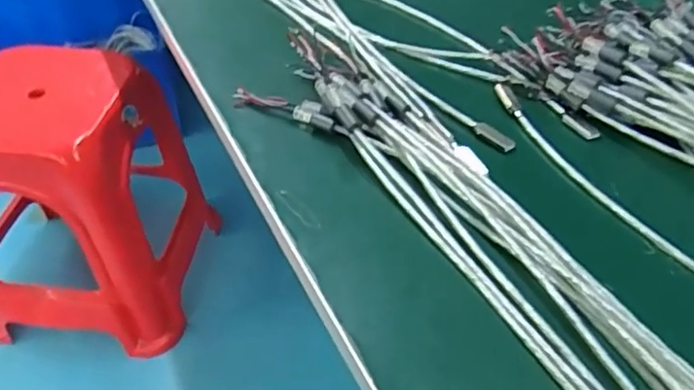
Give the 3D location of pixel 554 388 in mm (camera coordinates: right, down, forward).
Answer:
(103, 96, 295)

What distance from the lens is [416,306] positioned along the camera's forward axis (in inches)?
13.03

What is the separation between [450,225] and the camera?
1.209ft

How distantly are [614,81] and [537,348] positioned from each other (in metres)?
0.234

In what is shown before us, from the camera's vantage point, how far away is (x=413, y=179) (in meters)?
0.397

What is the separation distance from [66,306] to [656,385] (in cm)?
104.9

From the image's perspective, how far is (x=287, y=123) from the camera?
17.87 inches

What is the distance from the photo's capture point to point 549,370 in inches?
11.85

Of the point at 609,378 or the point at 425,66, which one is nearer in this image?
the point at 609,378

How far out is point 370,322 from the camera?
1.075 ft

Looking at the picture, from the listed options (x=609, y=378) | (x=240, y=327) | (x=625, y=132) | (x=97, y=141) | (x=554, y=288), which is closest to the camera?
(x=609, y=378)

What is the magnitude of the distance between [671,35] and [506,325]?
0.293m

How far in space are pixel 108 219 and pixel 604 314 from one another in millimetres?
913

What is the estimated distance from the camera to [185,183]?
56.32 inches

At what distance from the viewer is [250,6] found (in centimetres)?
60.2

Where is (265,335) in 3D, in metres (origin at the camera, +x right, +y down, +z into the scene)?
(-0.197, 0.337, 1.436)

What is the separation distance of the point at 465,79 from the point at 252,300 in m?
1.050

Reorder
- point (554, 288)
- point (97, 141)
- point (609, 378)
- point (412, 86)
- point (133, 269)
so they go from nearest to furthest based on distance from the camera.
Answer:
point (609, 378), point (554, 288), point (412, 86), point (97, 141), point (133, 269)

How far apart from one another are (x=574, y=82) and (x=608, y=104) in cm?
3.0

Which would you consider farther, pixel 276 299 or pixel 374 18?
pixel 276 299

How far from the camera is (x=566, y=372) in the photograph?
0.299 m

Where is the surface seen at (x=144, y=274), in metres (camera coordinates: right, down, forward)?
(-0.379, 0.149, 1.114)

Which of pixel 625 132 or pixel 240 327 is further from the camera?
pixel 240 327
